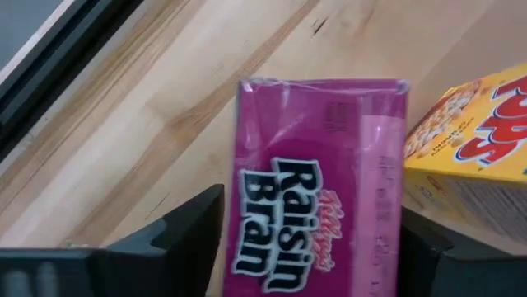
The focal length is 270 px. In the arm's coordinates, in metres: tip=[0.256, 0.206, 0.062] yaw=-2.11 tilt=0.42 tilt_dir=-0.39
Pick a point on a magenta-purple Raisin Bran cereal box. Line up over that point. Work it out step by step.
Magenta-purple Raisin Bran cereal box: pixel (317, 190)
Where the gripper would land: (289, 197)
Offset right in the image ≈ 0.006 m
Offset up in the image ≈ 0.006 m
Image right, in the arm's axes = (cos(yaw), sin(yaw)) = (cos(-2.11), sin(-2.11)) = (-0.513, -0.858)
Image up, in the arm's axes = (-sin(yaw), cos(yaw)) = (0.858, -0.513)
Move = offset right · image right + offset up · image up = 0.006 · (-0.513, -0.858) + 0.006 · (0.858, -0.513) = (0.002, -0.008) m
Goal = tip + move = (0.256, 0.206) + (0.002, -0.008) = (0.258, 0.198) m
Length of the move = √(0.002² + (-0.008)²) = 0.008 m
Already lined up (within 0.02 m)? 0.008 < 0.02, so yes
